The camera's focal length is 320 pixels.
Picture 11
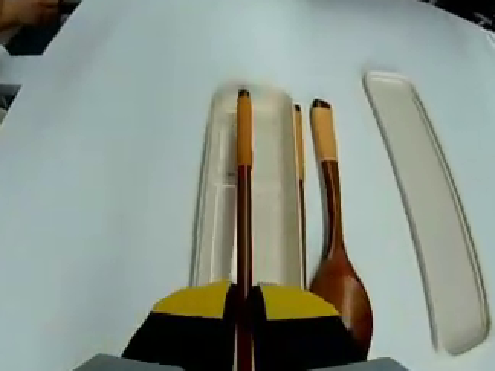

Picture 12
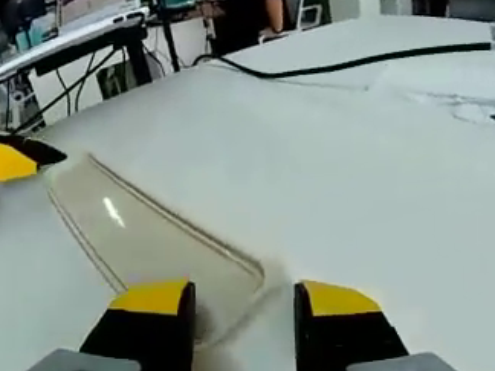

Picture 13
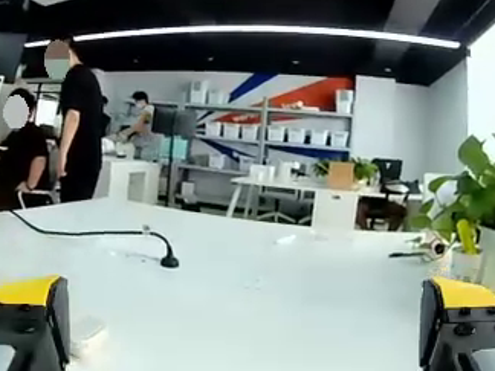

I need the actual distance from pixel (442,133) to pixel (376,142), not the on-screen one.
About 1133 mm.
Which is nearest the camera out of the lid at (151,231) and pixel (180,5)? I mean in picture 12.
The lid at (151,231) is closer to the camera.
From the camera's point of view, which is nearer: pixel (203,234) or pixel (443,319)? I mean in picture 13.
That would be pixel (443,319).
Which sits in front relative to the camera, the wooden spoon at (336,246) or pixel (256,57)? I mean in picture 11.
The wooden spoon at (336,246) is nearer.
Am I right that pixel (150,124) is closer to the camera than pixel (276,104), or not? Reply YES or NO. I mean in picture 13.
YES
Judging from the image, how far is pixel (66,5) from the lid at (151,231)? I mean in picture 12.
Just about 633 mm.
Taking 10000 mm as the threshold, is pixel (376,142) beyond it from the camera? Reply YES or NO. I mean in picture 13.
NO
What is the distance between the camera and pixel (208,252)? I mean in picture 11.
Around 174 mm.
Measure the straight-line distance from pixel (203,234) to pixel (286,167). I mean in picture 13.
My estimate is 2379 mm.
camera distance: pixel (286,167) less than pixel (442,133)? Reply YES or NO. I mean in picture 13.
YES
